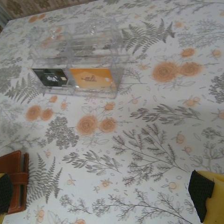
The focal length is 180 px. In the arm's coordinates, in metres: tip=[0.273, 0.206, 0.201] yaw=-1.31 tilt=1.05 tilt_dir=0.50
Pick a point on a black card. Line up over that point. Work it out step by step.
Black card: pixel (50, 77)
Where the gripper would land: (154, 207)
Error right in the picture ≈ -0.173 m
Error up in the picture ≈ 0.260 m
Picture right, in the arm's axes = (cos(yaw), sin(yaw)) = (cos(-1.31), sin(-1.31)) = (0.258, -0.966)
Picture up, in the arm's axes = (-sin(yaw), cos(yaw)) = (0.966, 0.258)
Move = error right · picture right + error up · picture up = -0.173 · (0.258, -0.966) + 0.260 · (0.966, 0.258) = (0.207, 0.234) m
New position = tip + move = (0.273, 0.206) + (0.207, 0.234) = (0.480, 0.440) m
Length of the move = √(0.207² + 0.234²) = 0.312 m
Already lined up (within 0.02 m)? 0.312 ≥ 0.02, so no
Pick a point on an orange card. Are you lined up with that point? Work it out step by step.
Orange card: pixel (90, 78)
Where the gripper would land: (154, 207)
Error right in the picture ≈ -0.076 m
Error up in the picture ≈ 0.223 m
Picture right, in the arm's axes = (cos(yaw), sin(yaw)) = (cos(-1.31), sin(-1.31)) = (0.258, -0.966)
Picture up, in the arm's axes = (-sin(yaw), cos(yaw)) = (0.966, 0.258)
Move = error right · picture right + error up · picture up = -0.076 · (0.258, -0.966) + 0.223 · (0.966, 0.258) = (0.196, 0.131) m
New position = tip + move = (0.273, 0.206) + (0.196, 0.131) = (0.469, 0.337) m
Length of the move = √(0.196² + 0.131²) = 0.236 m
Lined up (within 0.02 m)? 0.236 ≥ 0.02, so no
